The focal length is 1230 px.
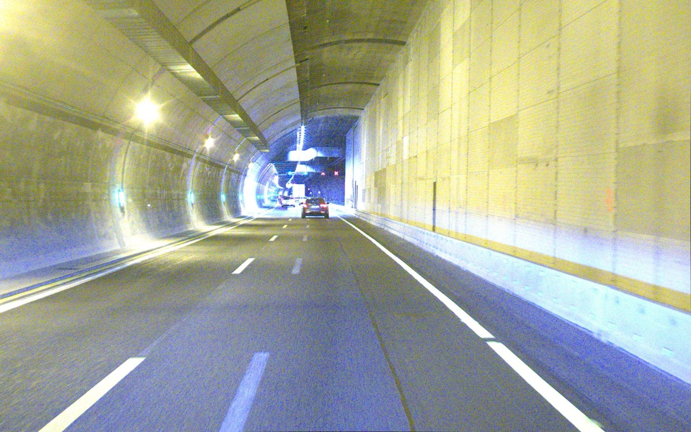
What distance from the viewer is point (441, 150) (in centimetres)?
4165

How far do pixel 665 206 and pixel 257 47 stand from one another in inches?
1155

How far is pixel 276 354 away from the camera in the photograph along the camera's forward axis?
1158 centimetres

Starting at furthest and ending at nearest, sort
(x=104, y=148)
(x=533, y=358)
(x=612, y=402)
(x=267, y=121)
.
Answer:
(x=267, y=121), (x=104, y=148), (x=533, y=358), (x=612, y=402)

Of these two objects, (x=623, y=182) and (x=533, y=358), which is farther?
(x=623, y=182)

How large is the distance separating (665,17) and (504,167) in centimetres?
1292

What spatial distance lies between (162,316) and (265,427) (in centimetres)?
742

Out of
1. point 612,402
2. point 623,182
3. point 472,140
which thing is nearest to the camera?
point 612,402

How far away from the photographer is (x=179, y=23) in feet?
94.6

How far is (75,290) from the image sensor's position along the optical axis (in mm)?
19059

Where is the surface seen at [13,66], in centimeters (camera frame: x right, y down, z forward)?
(-546, -238, 2040)

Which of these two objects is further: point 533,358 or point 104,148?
point 104,148

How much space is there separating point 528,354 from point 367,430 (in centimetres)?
411

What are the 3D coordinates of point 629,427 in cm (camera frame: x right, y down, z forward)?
(188, 140, 808)

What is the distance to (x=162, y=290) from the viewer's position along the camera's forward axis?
1904cm

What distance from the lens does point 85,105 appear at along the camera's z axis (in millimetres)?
26669

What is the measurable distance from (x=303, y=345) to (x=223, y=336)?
3.63 ft

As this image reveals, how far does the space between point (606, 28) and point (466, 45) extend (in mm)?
18388

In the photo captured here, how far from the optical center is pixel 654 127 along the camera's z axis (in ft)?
46.6

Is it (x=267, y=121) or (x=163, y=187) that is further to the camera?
(x=267, y=121)

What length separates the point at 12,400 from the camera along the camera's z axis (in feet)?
29.8

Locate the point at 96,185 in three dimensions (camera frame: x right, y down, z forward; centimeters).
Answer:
(-595, -63, 2972)

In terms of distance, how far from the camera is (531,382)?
985 cm
